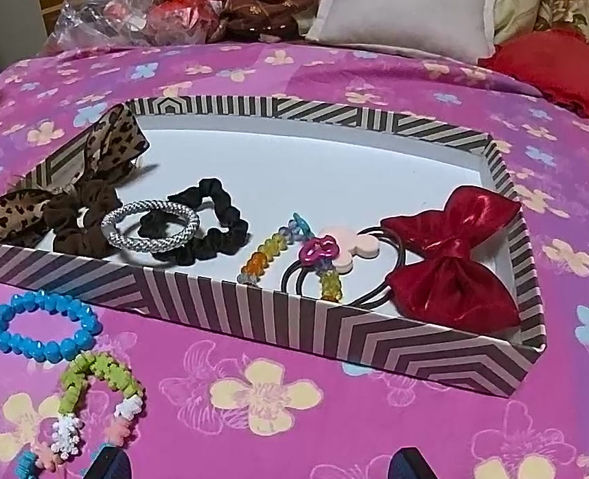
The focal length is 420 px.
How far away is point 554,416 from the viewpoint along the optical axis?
16.4cm

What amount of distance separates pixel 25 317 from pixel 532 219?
0.36 meters

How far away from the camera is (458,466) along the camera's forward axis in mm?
146

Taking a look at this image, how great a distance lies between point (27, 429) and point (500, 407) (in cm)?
22.2

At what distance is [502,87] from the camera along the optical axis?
584 millimetres

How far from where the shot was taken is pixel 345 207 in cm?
28.5

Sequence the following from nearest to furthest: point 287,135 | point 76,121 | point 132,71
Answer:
point 287,135, point 76,121, point 132,71

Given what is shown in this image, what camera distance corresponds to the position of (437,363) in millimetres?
169

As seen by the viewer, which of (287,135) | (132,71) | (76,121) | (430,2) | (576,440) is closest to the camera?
(576,440)

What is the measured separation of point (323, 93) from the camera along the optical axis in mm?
492

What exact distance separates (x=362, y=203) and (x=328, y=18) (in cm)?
78.5

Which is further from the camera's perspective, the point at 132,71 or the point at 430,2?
the point at 430,2

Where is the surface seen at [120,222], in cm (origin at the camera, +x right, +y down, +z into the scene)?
(-11.8, -1.6, 27.5)

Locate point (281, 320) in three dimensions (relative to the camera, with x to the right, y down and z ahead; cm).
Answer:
(-0.6, 3.4, 17.8)

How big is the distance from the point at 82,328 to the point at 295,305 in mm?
114

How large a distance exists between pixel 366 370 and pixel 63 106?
0.57 m

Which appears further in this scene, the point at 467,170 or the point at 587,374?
the point at 467,170

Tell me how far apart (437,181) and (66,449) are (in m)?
0.30

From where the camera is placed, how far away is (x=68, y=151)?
312mm

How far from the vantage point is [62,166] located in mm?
307

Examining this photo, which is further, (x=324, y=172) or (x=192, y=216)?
(x=324, y=172)

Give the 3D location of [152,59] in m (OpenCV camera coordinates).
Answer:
(-0.245, -0.344, 0.702)

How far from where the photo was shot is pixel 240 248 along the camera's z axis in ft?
0.82
